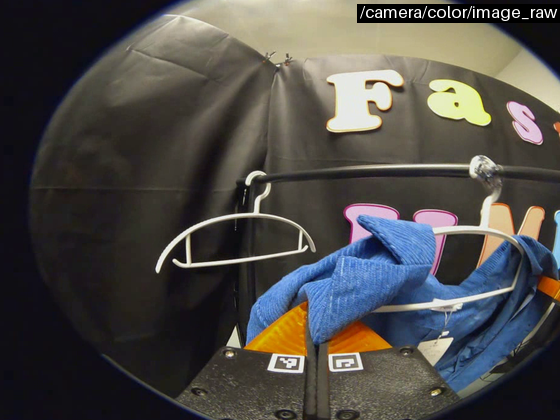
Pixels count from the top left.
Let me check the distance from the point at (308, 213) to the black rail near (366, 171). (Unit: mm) 363 mm
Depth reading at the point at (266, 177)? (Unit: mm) 357 mm
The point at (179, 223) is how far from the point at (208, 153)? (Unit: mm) 222 mm
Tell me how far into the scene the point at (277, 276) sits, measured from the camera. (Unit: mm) 601 mm
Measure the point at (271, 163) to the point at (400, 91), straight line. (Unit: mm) 539 mm
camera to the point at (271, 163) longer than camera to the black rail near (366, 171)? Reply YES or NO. YES
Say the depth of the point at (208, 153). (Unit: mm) 495 mm
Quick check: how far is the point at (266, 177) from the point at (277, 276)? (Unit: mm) 394 mm
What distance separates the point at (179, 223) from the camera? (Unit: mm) 425 mm
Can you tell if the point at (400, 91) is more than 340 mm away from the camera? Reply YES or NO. YES
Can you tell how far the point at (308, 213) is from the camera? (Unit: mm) 580 mm
